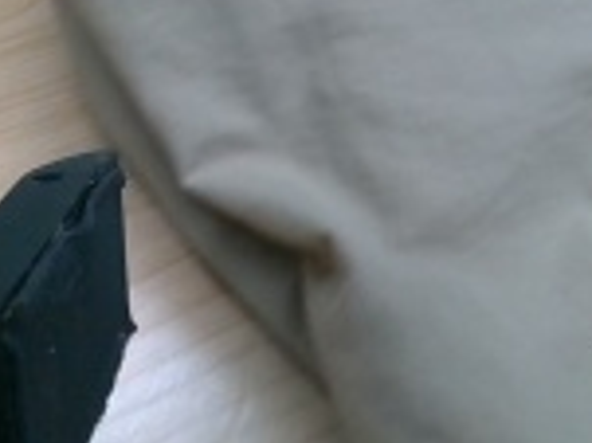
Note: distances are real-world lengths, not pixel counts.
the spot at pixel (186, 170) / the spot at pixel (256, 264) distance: 24 mm
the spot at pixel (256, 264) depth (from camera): 173 mm
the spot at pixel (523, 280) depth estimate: 167 mm
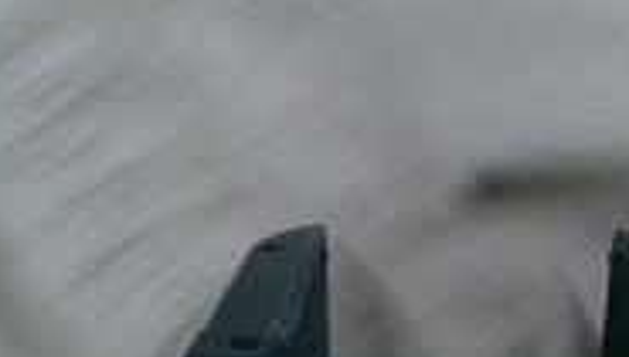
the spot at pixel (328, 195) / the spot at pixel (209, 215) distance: 20 mm
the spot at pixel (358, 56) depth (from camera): 145 mm
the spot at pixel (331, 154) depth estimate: 132 mm
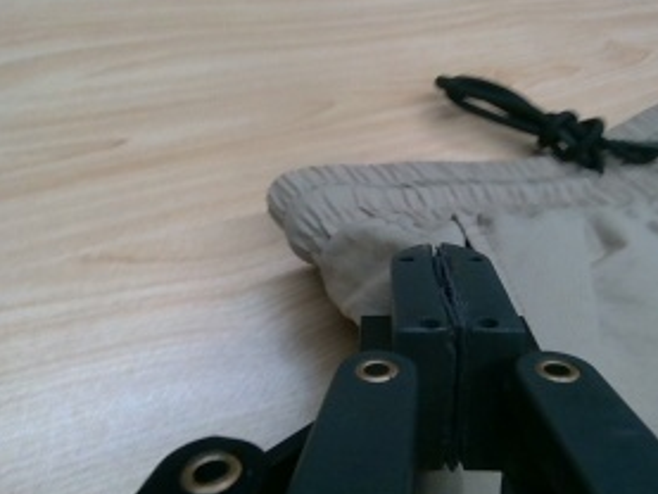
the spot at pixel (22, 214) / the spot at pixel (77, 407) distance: 83 mm
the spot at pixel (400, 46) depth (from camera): 301 mm
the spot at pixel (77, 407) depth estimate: 168 mm
